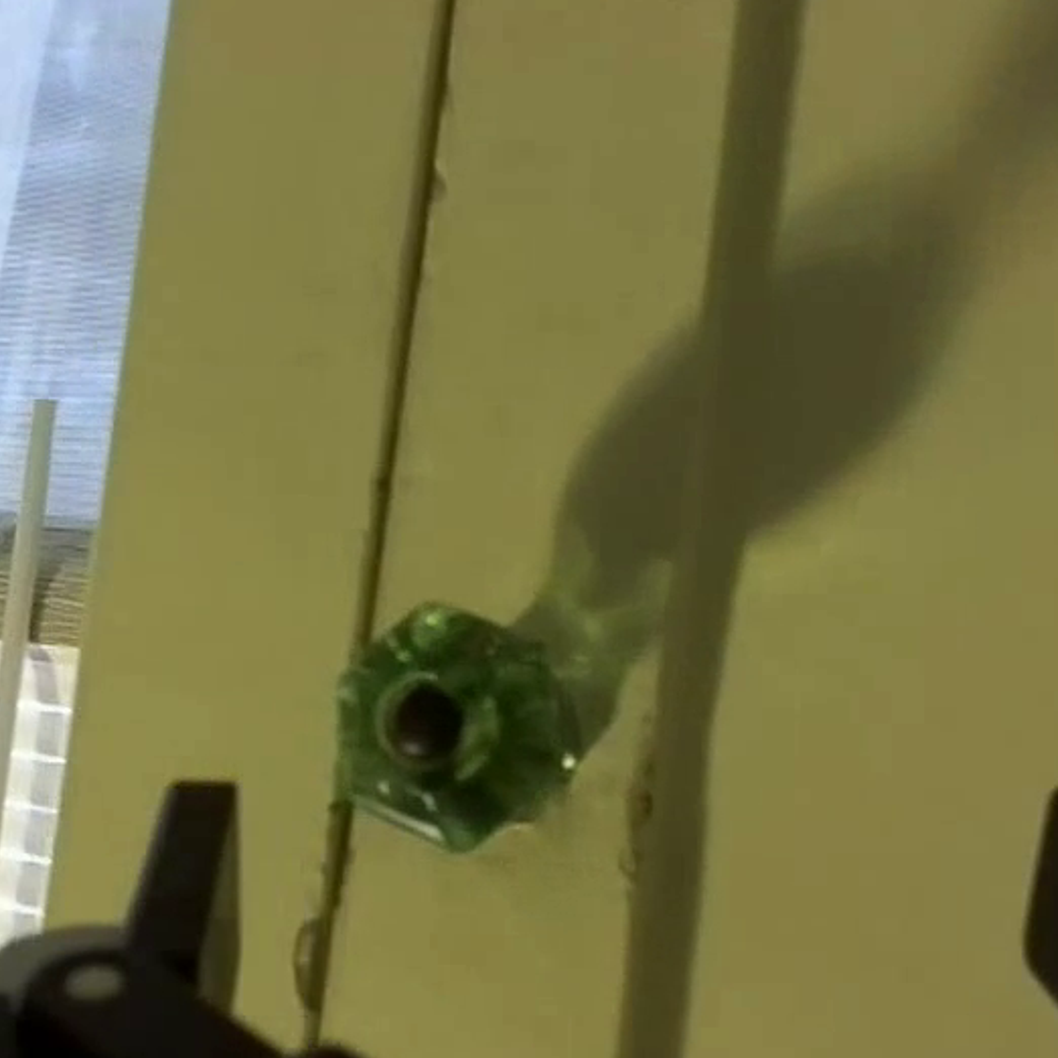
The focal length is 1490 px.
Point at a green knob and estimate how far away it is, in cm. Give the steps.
Position in the image: (463, 732)
Edges: (345, 677), (566, 779)
Size in the image = √((566 − 345)² + (779 − 677)²) = 243 px
Actual size ≈ 2.9 cm
Distance from the camera = focal length × actual size ÷ size in the image = 1490 × 2.9 ÷ 243 = 17.8 cm
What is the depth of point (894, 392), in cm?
18.8
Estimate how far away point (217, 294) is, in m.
0.221
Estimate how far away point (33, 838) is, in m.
0.586
